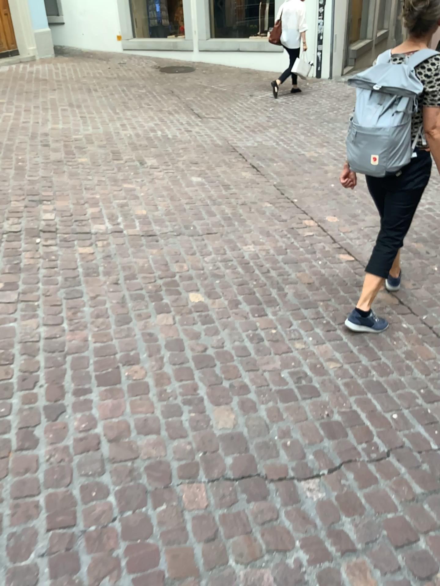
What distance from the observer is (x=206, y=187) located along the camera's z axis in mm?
4180

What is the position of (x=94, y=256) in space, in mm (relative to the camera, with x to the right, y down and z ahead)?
(-768, -186, 3008)

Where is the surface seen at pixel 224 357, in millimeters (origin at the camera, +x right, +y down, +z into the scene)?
(26, 330, 2293)

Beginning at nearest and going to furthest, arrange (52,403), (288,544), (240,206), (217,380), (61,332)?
(288,544) → (52,403) → (217,380) → (61,332) → (240,206)

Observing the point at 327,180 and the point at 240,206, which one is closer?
the point at 240,206

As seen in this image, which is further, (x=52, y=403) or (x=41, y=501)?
(x=52, y=403)

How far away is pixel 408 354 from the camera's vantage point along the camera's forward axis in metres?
2.41

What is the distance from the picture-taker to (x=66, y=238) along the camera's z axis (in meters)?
3.19

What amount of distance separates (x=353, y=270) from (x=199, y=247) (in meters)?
1.01

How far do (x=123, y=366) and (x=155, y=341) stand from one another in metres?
0.23

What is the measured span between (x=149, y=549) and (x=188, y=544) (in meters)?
0.12

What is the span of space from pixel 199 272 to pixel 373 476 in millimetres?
1566

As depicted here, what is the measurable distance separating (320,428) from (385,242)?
102 cm

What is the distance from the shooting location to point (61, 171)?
168 inches

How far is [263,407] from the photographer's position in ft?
6.67

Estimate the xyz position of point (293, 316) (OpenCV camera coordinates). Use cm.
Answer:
(40, 16, 263)

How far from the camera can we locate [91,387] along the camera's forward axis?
205 cm

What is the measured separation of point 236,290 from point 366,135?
109 centimetres

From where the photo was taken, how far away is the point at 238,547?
1.50 metres

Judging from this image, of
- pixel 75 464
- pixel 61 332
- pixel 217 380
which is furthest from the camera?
pixel 61 332

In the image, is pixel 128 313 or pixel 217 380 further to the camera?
pixel 128 313

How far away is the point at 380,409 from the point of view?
6.80ft

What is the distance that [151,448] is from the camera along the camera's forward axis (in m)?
1.79
